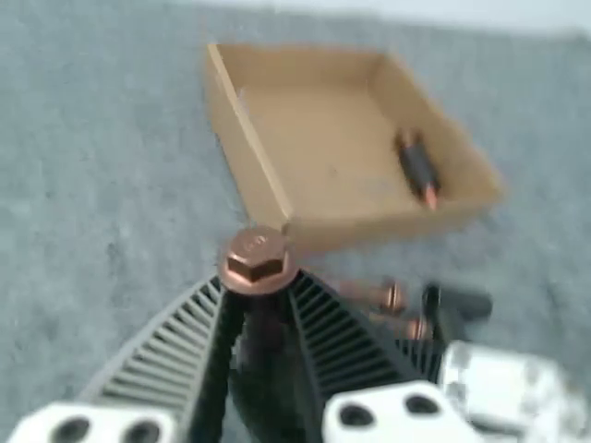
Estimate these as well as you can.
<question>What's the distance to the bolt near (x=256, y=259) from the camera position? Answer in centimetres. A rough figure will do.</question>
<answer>11 centimetres</answer>
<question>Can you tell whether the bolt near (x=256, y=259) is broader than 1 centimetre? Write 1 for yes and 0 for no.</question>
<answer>1</answer>
